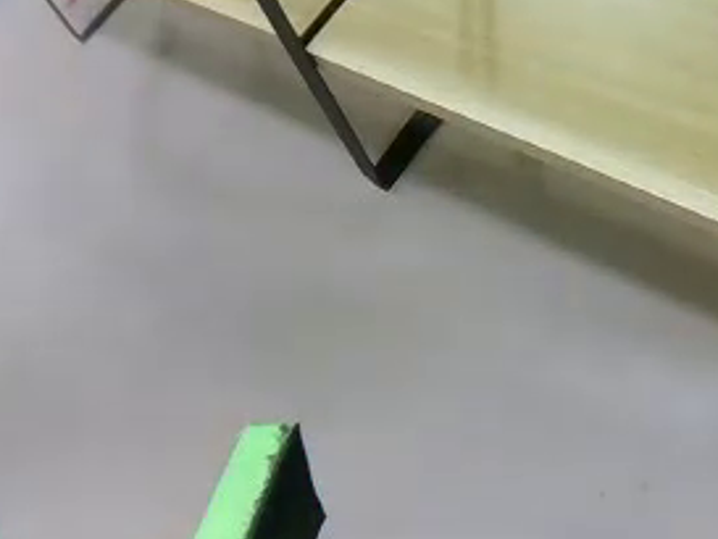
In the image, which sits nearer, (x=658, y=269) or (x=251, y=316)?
(x=658, y=269)

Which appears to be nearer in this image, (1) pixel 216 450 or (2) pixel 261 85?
(1) pixel 216 450

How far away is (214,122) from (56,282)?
0.194 meters

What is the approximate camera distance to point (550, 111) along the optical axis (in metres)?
0.500

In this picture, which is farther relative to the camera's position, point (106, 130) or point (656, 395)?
point (106, 130)

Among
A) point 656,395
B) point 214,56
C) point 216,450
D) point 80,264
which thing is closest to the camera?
point 656,395

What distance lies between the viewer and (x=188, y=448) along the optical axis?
2.211ft

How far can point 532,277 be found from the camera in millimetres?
641

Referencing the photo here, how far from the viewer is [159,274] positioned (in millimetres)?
756

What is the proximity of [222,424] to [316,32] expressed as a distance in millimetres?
281

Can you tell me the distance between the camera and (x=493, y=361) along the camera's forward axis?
2.045 ft

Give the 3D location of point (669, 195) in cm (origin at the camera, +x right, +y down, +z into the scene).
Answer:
(15.4, -3.6, 45.4)

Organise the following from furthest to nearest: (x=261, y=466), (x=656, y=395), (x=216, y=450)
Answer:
(x=216, y=450), (x=656, y=395), (x=261, y=466)

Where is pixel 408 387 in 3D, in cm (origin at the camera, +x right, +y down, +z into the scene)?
(3.2, 8.0, 63.6)

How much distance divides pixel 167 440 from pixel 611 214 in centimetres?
35.9

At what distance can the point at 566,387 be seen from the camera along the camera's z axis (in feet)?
1.955

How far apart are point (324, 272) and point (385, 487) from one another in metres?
0.172

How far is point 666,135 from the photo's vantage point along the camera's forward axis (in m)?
0.471

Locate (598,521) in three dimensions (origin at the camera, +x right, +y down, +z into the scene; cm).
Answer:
(14.1, 15.5, 55.1)

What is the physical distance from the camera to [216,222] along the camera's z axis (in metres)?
0.760

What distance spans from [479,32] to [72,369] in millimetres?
423

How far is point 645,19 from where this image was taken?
510 millimetres

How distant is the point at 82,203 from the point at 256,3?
0.292 m
